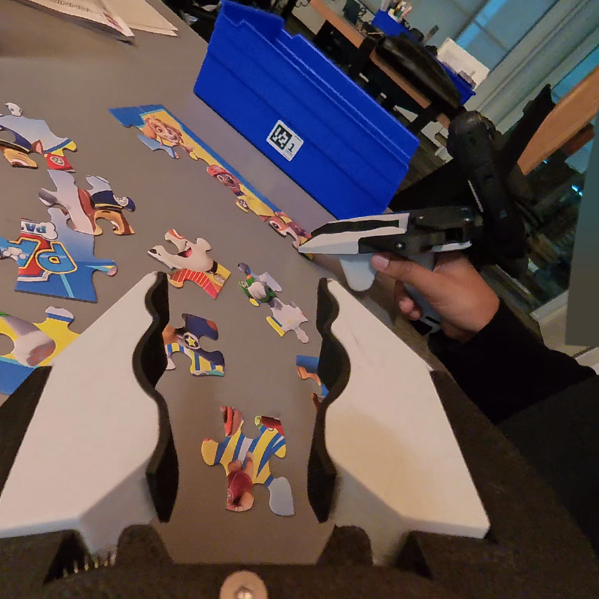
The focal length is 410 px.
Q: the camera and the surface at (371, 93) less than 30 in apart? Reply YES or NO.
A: NO.
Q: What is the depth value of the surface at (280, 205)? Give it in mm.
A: 468 mm.
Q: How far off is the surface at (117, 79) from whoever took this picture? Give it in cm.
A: 41.8 cm.
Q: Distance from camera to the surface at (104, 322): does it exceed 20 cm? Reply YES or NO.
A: NO.
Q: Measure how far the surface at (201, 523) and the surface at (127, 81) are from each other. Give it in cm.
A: 44.3 cm.
